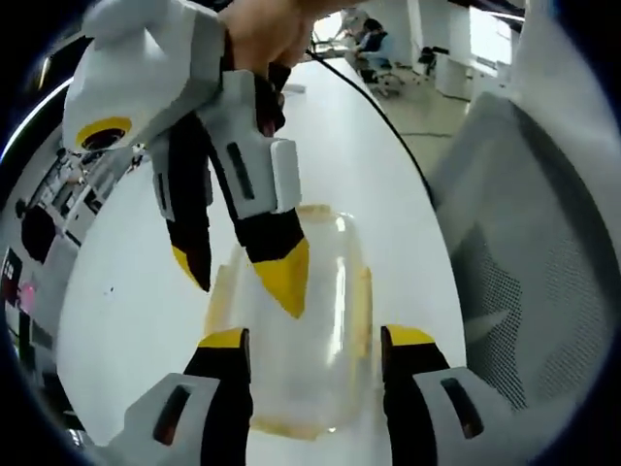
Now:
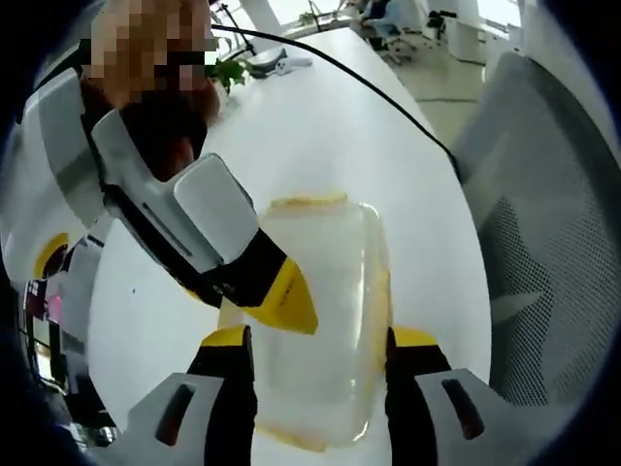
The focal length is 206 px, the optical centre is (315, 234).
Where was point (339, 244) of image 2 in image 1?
[321, 251]
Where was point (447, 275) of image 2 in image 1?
[420, 279]
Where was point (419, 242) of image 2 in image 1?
[394, 251]
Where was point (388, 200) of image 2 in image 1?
[367, 216]
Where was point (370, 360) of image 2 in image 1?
[351, 355]
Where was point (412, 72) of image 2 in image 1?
[398, 106]
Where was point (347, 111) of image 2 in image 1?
[335, 138]
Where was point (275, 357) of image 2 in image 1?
[258, 354]
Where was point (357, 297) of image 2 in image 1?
[338, 297]
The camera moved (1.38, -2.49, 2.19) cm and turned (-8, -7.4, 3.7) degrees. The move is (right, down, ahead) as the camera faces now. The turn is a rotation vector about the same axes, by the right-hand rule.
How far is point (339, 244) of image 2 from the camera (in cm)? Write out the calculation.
Match in image 1: (321, 251)
Lens distortion: small
Corrected for the turn = (321, 251) rotated by (8, 7.4, -3.7) degrees = (348, 221)
Shift in y = 221 - 244 = -23 px
Pixels from centre = 221 - 234 = -13 px
Depth = (focal length * move down - pixels from centre * move ahead) / shift = (206 * (-2.49) - (-13) * 2.19) / (-23) = (-512.94 - (-28.47)) / (-23) = -484.47 / (-23) = 21.1 cm
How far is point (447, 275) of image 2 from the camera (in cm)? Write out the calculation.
Match in image 1: (420, 279)
Lens distortion: too large to triangulate
Depth by eye ~ 16.2 cm
